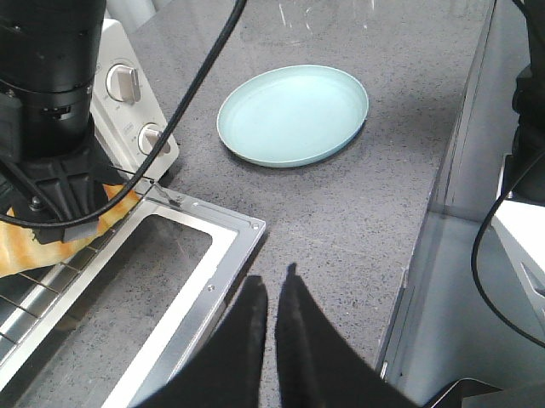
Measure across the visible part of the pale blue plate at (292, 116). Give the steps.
Physical size ~ 19.4 cm
Edge pixels: (221, 137), (366, 94)
Apparent size = sqrt((366 - 221)**2 + (137 - 94)**2) = 151 px
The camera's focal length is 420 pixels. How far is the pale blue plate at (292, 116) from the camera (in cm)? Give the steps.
Distance = focal length * physical size / apparent size = 420 * 19.4 / 151 = 54.0 cm
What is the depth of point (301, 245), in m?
0.434
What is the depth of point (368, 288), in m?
0.389
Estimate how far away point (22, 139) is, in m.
0.245
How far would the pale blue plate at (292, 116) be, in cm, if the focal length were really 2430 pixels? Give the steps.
Distance = focal length * physical size / apparent size = 2430 * 19.4 / 151 = 312.2 cm
